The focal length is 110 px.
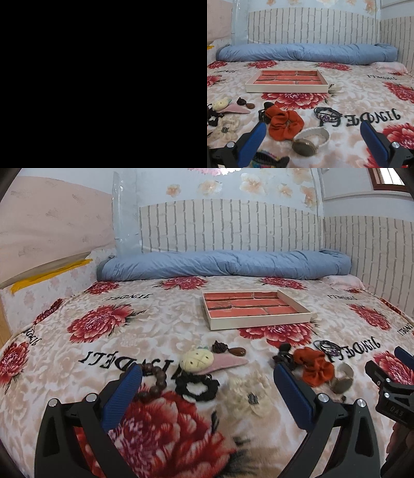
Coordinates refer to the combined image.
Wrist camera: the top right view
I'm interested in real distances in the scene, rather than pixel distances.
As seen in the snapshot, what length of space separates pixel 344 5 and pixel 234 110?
1.583m

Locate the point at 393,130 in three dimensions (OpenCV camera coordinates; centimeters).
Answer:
(22.3, 12.3, 22.9)

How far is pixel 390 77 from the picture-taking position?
0.724 metres

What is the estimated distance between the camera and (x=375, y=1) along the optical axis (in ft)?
3.670

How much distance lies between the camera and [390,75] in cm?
76.5

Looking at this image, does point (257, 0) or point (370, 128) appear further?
point (257, 0)

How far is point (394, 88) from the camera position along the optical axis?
1.692ft

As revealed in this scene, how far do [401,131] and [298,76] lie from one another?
1.745ft

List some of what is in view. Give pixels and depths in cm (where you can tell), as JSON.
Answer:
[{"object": "watch", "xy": [307, 145], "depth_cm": 17.6}, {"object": "orange scrunchie", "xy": [284, 125], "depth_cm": 22.0}, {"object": "purple-charm bracelet", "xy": [327, 114]}, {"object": "compartmented tray", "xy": [287, 81], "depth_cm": 54.1}, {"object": "rainbow strap", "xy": [268, 163], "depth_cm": 13.4}]

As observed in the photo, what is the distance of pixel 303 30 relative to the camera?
4.308ft

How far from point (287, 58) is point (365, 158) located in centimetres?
97.0

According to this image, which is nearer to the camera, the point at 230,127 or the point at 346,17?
the point at 230,127

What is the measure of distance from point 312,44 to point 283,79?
71.2cm

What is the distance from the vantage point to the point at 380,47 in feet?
3.216

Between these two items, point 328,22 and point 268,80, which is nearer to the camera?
point 268,80

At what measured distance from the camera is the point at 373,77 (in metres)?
0.676

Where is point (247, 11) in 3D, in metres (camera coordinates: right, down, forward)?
(-0.869, -1.005, 1.155)

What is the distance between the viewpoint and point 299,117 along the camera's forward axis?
0.838 ft
